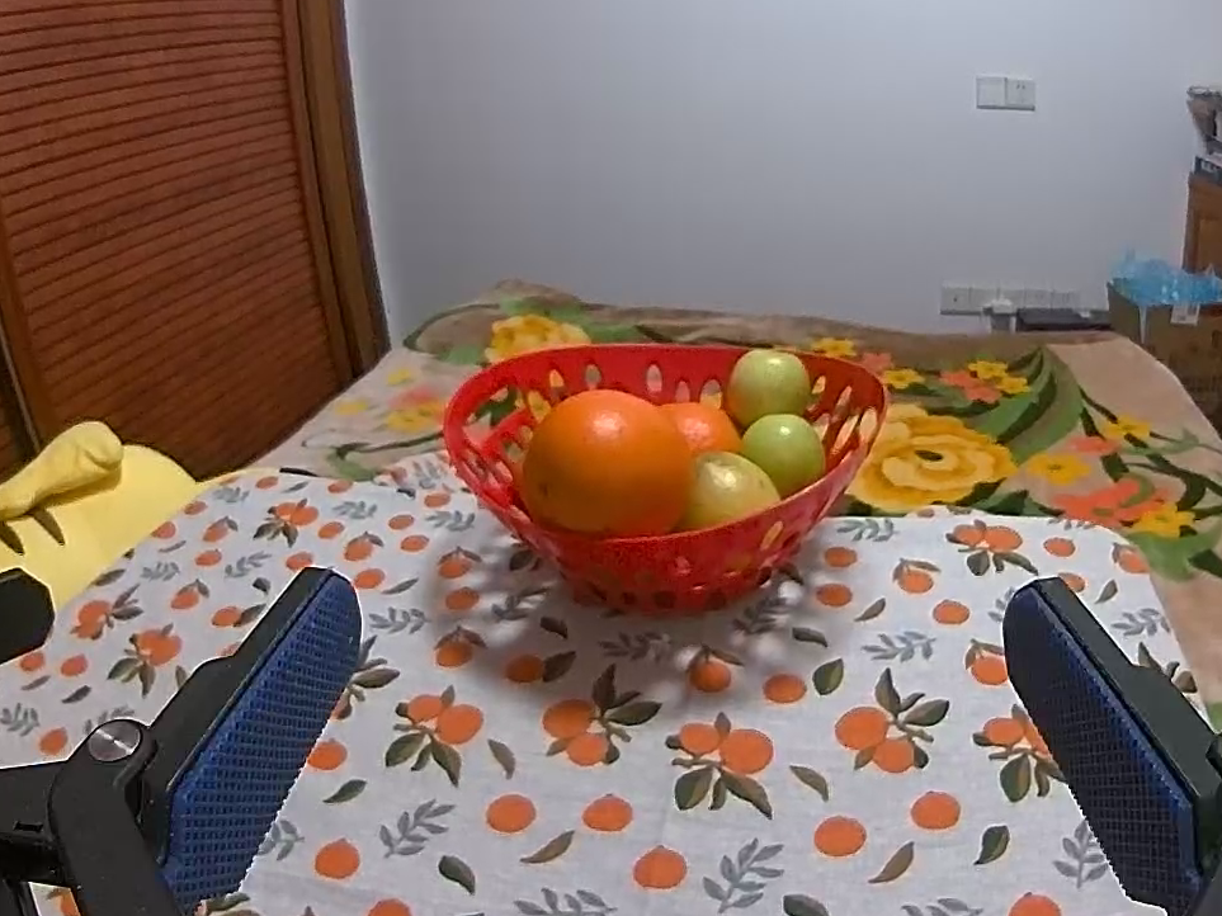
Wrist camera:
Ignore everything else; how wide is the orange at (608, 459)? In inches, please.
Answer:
Looks like 2.9 inches.
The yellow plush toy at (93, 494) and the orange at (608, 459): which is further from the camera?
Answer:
The yellow plush toy, by depth.
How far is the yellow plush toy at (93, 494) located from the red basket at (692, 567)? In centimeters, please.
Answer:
Somewhere around 73.5 centimeters.
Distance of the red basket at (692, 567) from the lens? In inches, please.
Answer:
Its depth is about 14.0 inches.
